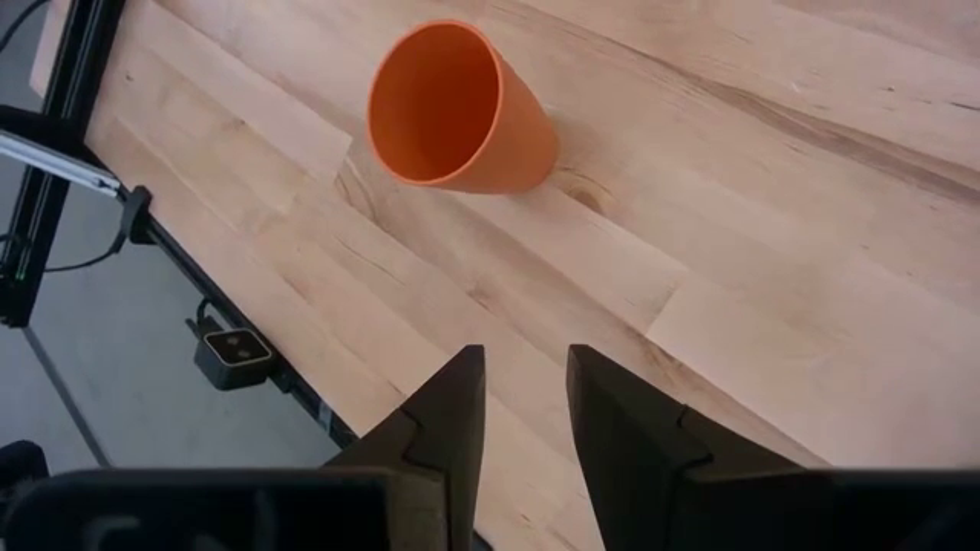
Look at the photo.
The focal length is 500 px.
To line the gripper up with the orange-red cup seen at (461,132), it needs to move 0.025 m to the left.
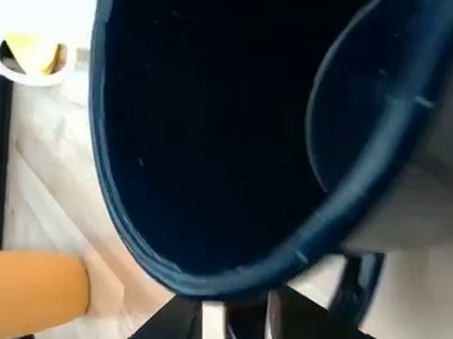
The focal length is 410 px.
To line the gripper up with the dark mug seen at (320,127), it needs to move 0.030 m to the right.
